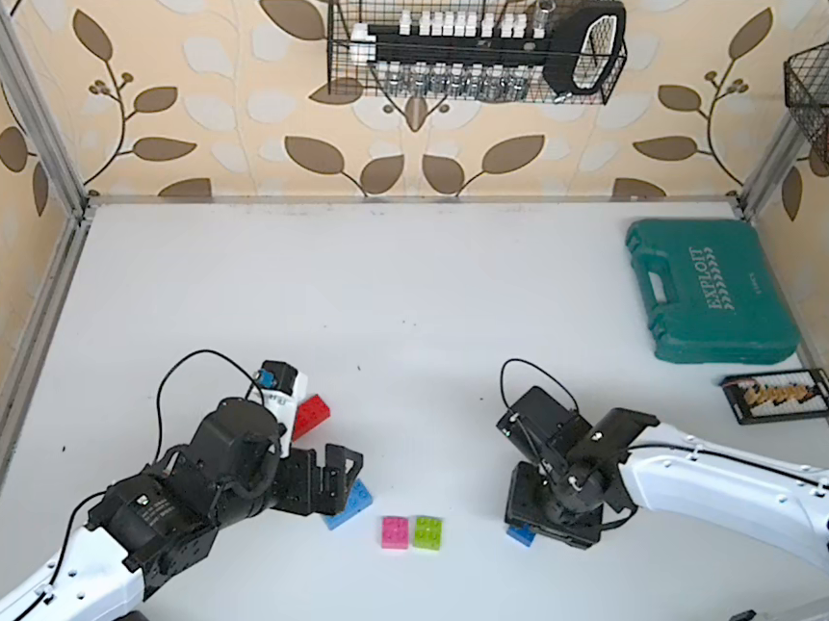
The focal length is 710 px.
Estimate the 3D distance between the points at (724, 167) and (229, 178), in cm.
85.1
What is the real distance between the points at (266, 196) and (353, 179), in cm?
16.2
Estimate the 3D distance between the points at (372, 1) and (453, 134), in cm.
28.4
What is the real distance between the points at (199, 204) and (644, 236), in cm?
73.9
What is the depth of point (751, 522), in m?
0.526
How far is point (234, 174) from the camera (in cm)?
122.3
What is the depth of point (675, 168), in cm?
120.0
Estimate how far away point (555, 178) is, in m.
1.228
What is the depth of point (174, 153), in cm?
119.2
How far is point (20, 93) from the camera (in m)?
1.073
